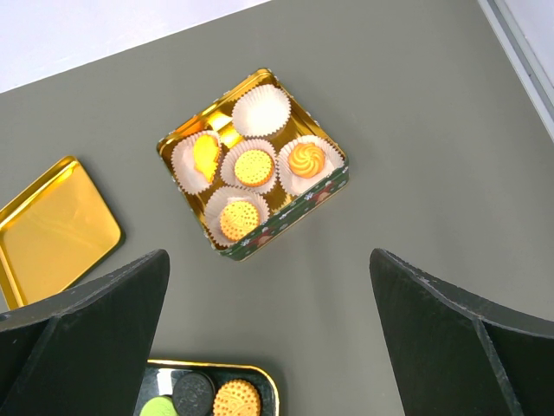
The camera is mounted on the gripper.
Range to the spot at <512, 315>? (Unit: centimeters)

about 7.8 cm

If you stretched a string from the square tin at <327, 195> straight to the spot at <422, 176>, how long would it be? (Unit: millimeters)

about 108 mm

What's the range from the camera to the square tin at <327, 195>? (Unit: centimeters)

about 38.3 cm

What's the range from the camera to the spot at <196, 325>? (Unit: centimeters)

about 38.4 cm

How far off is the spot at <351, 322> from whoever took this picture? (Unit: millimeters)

about 348 mm

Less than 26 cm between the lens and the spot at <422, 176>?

no

